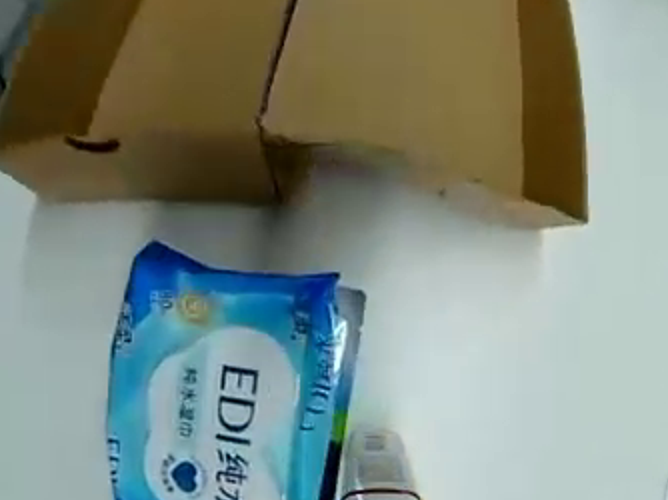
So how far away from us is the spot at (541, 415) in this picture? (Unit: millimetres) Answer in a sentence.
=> From where the picture was taken, the spot at (541, 415) is about 208 mm away.
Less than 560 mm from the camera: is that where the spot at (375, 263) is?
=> Yes
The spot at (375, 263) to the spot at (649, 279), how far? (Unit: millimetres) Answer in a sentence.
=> The 3D distance between the spot at (375, 263) and the spot at (649, 279) comes to 183 mm.
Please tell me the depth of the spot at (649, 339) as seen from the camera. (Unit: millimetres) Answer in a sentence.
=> The spot at (649, 339) is at a depth of 215 mm.
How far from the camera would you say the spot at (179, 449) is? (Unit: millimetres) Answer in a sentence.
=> The spot at (179, 449) appears at a camera distance of 176 mm.
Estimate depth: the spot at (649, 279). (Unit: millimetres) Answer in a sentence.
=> The z-distance from the camera to the spot at (649, 279) is 223 mm.
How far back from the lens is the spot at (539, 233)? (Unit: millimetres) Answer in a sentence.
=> The distance from the camera to the spot at (539, 233) is 230 mm.
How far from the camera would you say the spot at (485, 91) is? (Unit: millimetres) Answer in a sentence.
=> The depth at the spot at (485, 91) is 215 mm.
